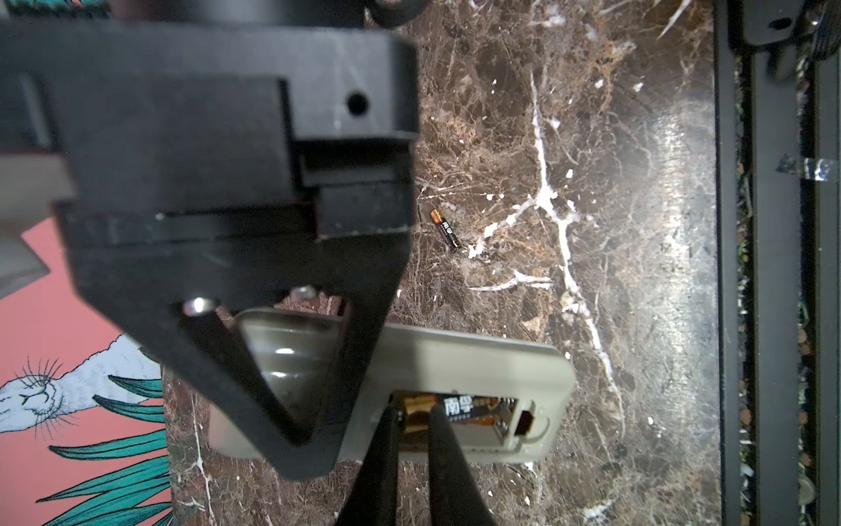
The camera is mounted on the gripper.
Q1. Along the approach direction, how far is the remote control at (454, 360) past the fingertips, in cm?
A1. 1.4 centimeters.

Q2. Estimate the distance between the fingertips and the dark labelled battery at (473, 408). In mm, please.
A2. 28 millimeters.

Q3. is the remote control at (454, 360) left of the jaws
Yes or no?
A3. No.

